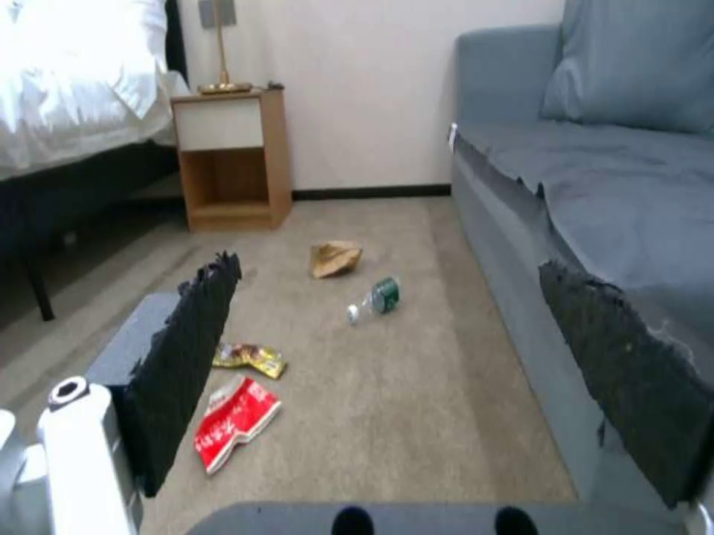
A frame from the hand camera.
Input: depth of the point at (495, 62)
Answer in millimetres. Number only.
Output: 1548
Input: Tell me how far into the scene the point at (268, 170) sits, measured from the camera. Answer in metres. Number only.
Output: 1.528
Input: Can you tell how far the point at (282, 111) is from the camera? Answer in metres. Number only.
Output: 1.722
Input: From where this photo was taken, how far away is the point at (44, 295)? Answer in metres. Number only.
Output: 1.038
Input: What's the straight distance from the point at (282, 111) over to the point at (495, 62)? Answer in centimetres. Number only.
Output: 97.3
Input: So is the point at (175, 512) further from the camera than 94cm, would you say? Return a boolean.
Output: False
